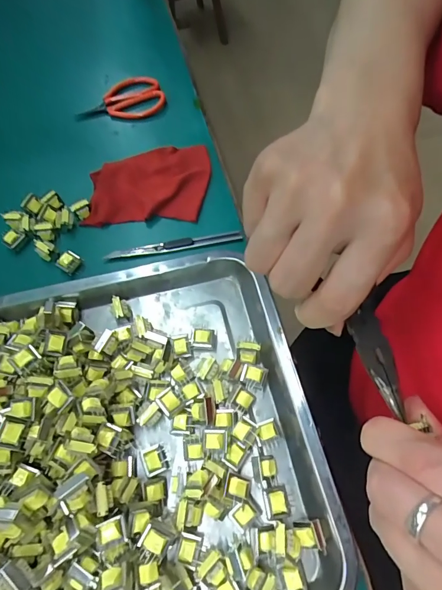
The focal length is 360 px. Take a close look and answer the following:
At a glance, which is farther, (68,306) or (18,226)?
(18,226)

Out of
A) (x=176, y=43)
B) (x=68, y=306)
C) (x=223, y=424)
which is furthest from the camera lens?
(x=176, y=43)

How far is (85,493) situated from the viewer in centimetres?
22.8

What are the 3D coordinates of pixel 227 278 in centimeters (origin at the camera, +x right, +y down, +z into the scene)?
(0.7, -1.6, 34.9)

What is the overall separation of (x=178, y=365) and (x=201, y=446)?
0.066 m

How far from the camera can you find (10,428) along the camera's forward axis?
238 millimetres

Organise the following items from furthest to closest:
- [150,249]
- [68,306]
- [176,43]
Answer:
[176,43]
[150,249]
[68,306]

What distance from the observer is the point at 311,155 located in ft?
0.551

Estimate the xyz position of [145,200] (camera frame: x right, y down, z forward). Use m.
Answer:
(-0.082, -0.102, 0.392)

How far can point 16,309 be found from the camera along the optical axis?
0.332m

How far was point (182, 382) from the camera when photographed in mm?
300

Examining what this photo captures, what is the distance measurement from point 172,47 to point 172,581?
620 millimetres

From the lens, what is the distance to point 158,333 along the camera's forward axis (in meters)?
0.314

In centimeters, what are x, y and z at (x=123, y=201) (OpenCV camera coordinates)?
(-10.4, -10.0, 38.9)

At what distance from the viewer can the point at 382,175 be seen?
16.0cm

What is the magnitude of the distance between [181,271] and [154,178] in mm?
131

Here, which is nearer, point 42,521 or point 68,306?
point 42,521

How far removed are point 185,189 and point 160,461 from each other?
0.270 metres

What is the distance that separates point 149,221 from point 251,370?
194 millimetres

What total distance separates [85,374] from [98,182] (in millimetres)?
219

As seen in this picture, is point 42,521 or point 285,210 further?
point 42,521

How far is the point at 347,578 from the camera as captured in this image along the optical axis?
0.763ft

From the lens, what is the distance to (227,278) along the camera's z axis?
34.9 centimetres
